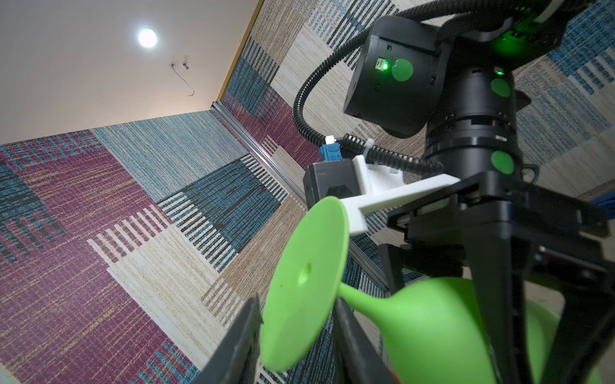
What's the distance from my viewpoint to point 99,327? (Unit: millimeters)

I'd say 339 millimeters.

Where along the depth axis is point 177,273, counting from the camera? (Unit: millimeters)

It's about 449 millimeters away.

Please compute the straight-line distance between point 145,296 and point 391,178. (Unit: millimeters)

~464 millimeters

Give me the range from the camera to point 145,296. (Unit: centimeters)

Approximately 39.6 centimeters.

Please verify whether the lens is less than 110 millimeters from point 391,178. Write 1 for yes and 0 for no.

0

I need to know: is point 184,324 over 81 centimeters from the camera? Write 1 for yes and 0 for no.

0

